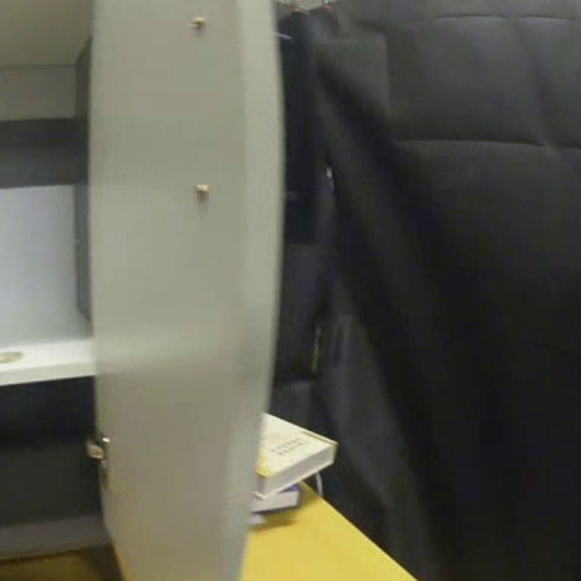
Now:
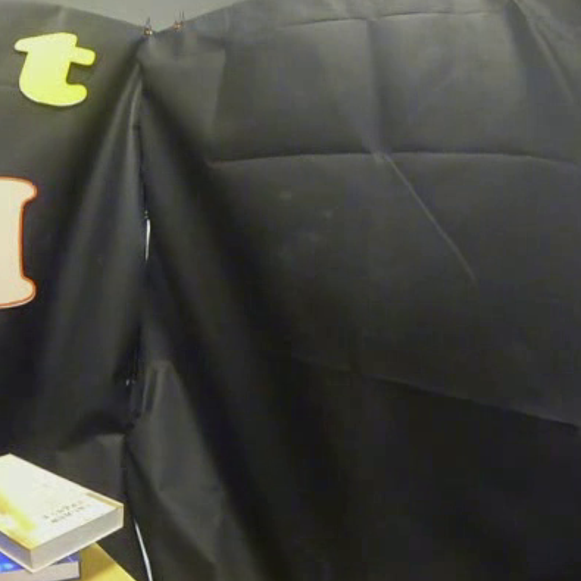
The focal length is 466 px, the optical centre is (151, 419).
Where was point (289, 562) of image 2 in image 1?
[454, 511]
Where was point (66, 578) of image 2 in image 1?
[287, 506]
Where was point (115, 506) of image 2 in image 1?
[329, 444]
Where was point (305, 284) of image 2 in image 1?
[488, 259]
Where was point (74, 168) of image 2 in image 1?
hidden
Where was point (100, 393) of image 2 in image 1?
[296, 342]
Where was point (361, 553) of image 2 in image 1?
[520, 505]
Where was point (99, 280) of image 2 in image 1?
[296, 242]
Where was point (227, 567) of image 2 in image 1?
[401, 512]
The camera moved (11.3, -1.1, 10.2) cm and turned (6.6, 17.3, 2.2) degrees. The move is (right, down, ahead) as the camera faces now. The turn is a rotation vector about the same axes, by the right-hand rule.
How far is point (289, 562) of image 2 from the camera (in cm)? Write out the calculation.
In image 1: (454, 511)
Lens distortion: too large to triangulate
Depth by eye ≈ 77.1 cm
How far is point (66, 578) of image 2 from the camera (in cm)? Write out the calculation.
In image 1: (287, 506)
Lens distortion: too large to triangulate
Depth by eye ≈ 60.1 cm
